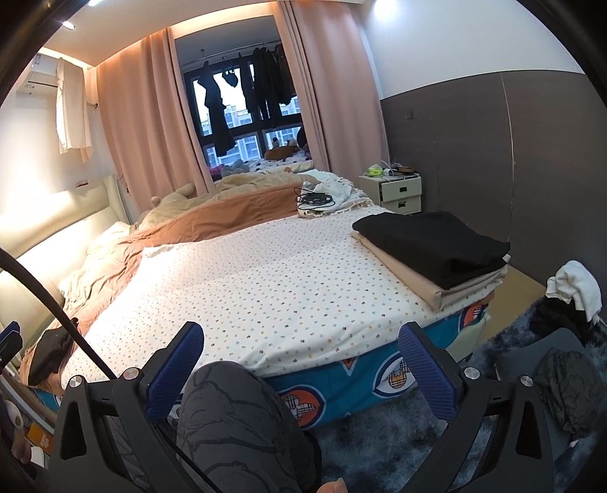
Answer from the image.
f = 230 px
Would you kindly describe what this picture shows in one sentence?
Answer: A bedroom is seen from behind two gripper jaws, with a bed covered by a white dotted sheet, folded fabric at its corner, pink curtains by a window with dark clothes hanging, and more clothes piled on the right.
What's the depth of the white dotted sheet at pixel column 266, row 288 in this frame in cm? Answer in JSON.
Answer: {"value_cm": 52.3}
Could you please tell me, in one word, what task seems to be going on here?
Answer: Folding
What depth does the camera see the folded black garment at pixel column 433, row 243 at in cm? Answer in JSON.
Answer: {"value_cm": 40.8}
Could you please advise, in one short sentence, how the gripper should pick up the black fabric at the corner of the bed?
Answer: Slide one jaw beneath the stack and lift it slowly, keeping it level so the folds stay neat.
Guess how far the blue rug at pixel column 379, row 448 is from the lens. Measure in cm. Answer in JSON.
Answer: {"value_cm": 43.8}
